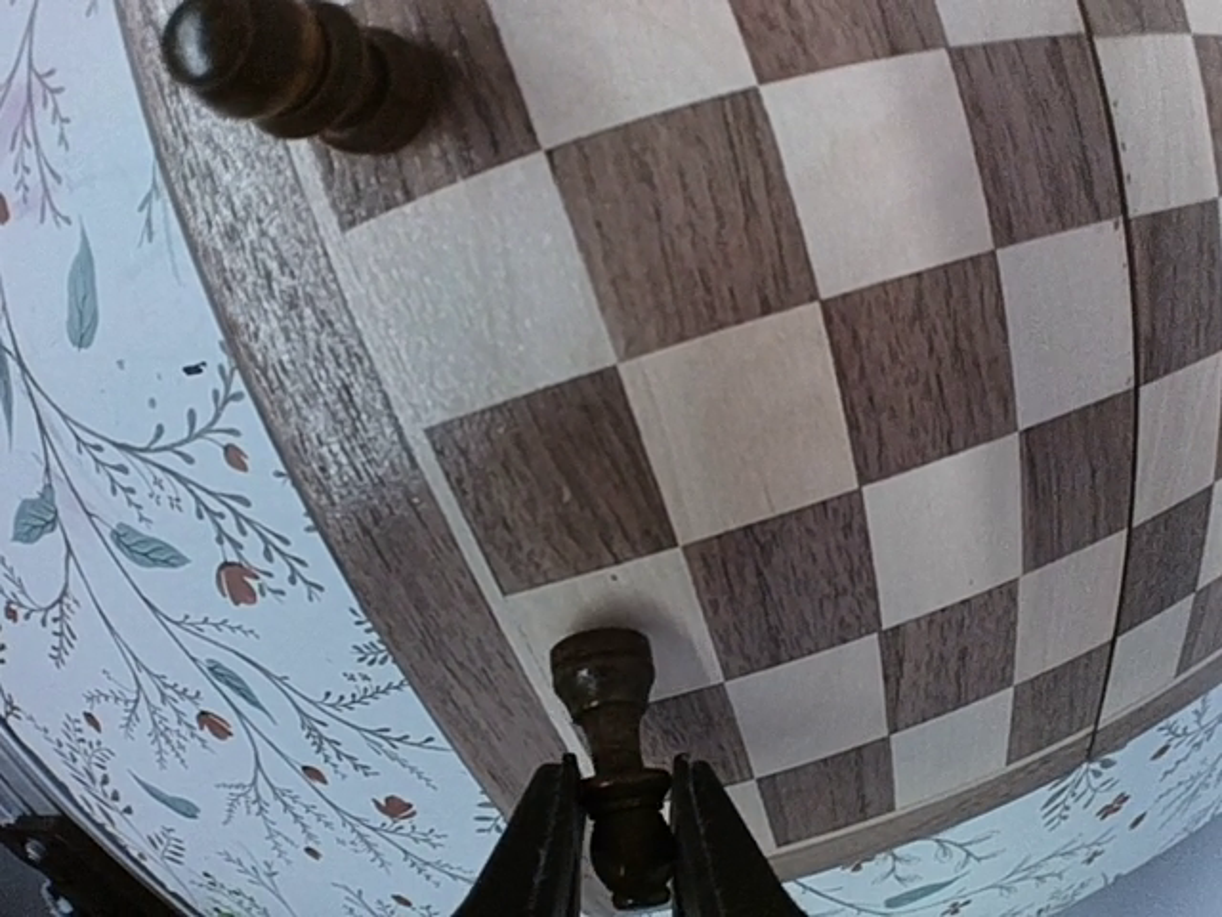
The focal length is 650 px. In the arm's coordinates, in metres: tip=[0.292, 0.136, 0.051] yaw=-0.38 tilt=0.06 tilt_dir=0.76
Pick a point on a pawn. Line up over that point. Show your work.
Pawn: at (294, 67)
Where the gripper would land: (622, 787)
Offset right in the image ≈ -0.026 m
Offset up in the image ≈ 0.098 m
Image right, in the arm's axes = (cos(yaw), sin(yaw)) = (cos(-0.38), sin(-0.38)) = (0.929, -0.371)
Image up, in the arm's axes = (-sin(yaw), cos(yaw)) = (0.371, 0.929)
Move = offset right * image right + offset up * image up = -0.026 * (0.929, -0.371) + 0.098 * (0.371, 0.929) = (0.012, 0.101) m
New position = tip + move = (0.292, 0.136) + (0.012, 0.101) = (0.304, 0.237) m
Length of the move = sqrt(0.012^2 + 0.101^2) = 0.102 m
Lined up already (within 0.02 m)? 0.102 >= 0.02, so no
